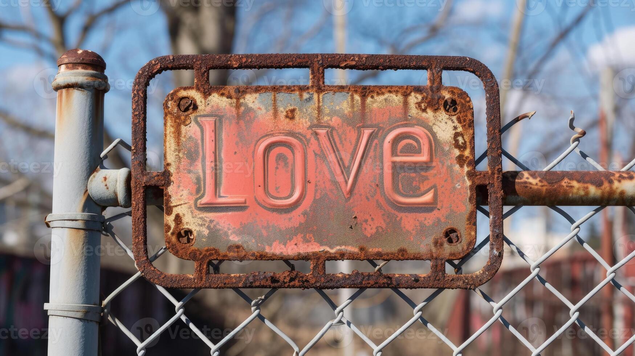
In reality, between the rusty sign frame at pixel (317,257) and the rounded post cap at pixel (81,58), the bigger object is the rusty sign frame.
